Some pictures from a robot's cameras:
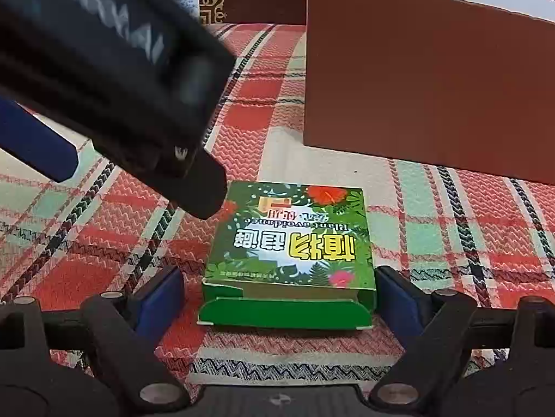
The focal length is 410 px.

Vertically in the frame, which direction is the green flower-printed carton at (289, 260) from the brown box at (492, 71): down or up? down
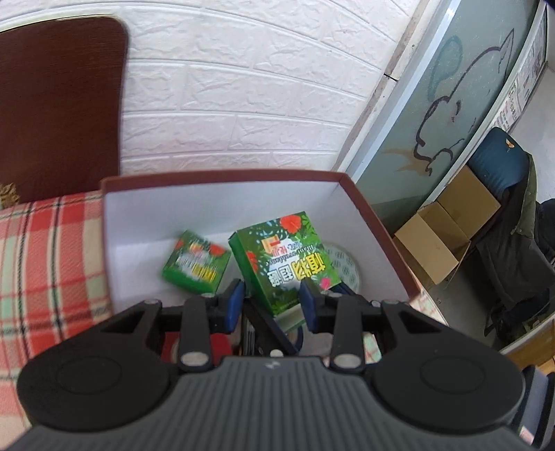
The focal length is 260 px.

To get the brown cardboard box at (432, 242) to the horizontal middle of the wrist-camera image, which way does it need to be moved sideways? left
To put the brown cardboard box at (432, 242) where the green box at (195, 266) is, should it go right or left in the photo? left
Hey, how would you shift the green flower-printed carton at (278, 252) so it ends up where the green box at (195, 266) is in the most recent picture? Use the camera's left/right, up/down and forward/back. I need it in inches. 3.3 to the left, 1.1 down, 4.1 forward
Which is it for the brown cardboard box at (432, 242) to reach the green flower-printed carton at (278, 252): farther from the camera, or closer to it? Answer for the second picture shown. closer
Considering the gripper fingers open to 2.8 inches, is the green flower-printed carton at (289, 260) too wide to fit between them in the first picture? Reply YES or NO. NO
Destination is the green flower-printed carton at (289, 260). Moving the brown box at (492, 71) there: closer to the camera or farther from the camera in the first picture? closer
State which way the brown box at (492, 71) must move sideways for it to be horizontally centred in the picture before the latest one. left
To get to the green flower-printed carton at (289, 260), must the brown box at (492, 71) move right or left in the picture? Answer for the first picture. left
